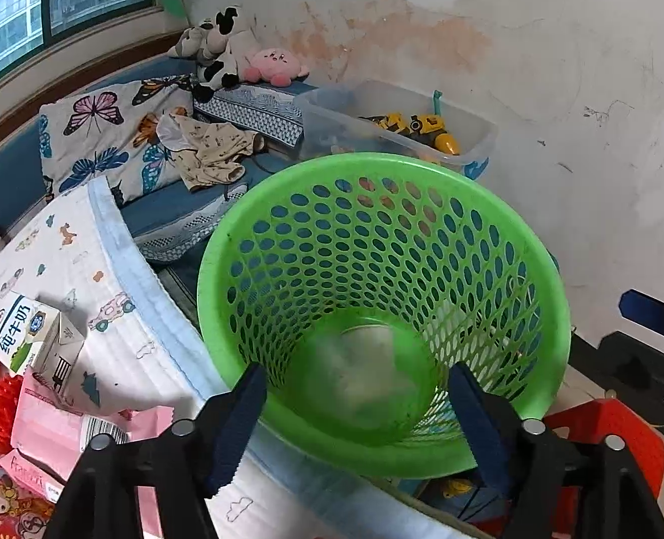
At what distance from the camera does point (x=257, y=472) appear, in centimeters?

Around 14.8 centimeters

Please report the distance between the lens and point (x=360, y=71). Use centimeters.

Around 80.6 centimeters

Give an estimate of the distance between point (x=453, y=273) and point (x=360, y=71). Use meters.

Around 0.783 meters

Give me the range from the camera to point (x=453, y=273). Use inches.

Around 12.7 inches

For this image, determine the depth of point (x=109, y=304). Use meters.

Around 0.216 meters

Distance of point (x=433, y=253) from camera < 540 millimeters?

Yes

